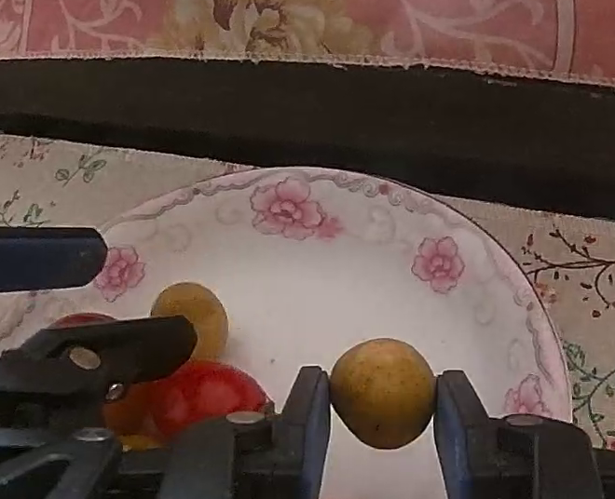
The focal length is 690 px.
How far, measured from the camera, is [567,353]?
20.3cm

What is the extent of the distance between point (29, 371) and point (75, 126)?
23.1 cm

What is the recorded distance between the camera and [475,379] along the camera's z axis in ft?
0.625

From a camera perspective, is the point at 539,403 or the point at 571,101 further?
the point at 571,101

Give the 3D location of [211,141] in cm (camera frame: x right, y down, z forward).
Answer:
(-4.2, -4.7, 30.0)

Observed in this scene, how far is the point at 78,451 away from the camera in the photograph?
8.9 cm

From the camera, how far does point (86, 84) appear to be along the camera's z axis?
0.311 m

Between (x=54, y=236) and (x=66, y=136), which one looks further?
(x=66, y=136)

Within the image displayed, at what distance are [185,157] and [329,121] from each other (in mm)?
76

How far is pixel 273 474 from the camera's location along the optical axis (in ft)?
0.316

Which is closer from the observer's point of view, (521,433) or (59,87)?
(521,433)

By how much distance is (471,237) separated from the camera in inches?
7.96

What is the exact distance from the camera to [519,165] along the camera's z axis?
239 millimetres

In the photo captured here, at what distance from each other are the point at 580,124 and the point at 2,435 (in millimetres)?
195

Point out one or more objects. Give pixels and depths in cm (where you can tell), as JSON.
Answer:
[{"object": "white floral plate", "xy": [332, 267], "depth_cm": 23.2}, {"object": "small tan round fruit", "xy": [189, 314]}]

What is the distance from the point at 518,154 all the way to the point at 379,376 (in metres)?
0.132

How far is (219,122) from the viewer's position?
291 mm

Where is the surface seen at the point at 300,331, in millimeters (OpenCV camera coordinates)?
(-2, 27, 223)
